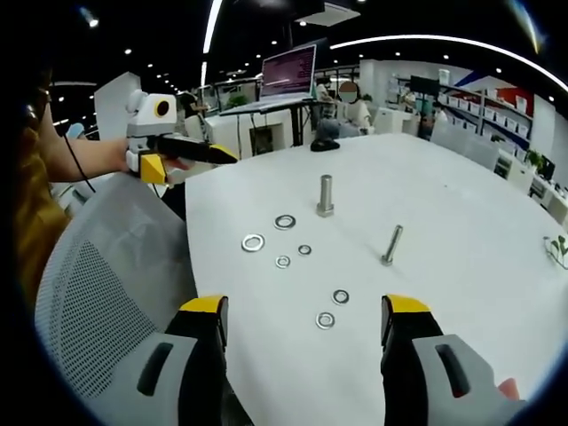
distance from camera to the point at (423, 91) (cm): 239.4
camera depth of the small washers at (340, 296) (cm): 18.9
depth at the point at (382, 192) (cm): 36.8
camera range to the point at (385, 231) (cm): 26.9
